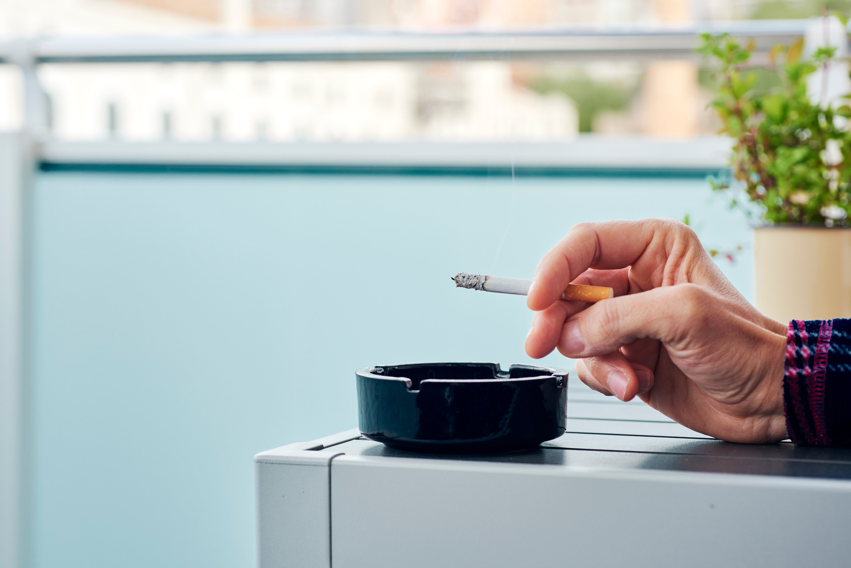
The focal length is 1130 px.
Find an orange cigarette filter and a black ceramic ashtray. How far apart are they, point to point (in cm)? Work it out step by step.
Orange cigarette filter: at (587, 293), depth ~ 60.7 cm
Black ceramic ashtray: at (461, 405), depth ~ 54.4 cm
Difference in the image plane ~ 8.8 cm
Depth difference = 60.7 - 54.4 = 6.3 cm
Straight-line distance = sqrt(difference in the image plane**2 + depth difference**2) = sqrt(8.8**2 + 6.3**2) = 10.8 cm
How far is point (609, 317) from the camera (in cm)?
57.4
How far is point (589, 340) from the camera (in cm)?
58.5
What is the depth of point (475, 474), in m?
0.520
